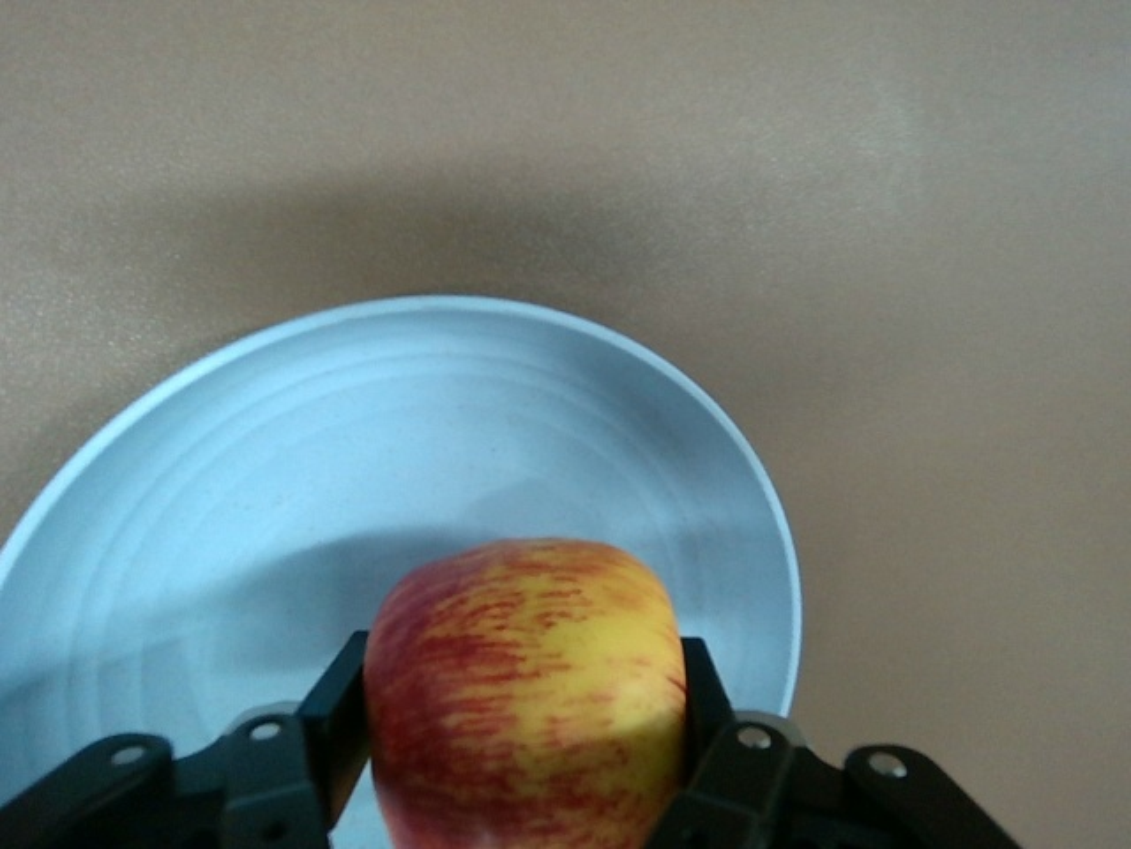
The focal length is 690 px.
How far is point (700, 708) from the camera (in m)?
0.124
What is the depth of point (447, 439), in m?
0.173
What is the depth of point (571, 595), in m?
0.118
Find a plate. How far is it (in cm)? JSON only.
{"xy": [356, 444], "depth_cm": 16.6}
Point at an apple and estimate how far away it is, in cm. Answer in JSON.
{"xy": [527, 692], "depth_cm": 10.7}
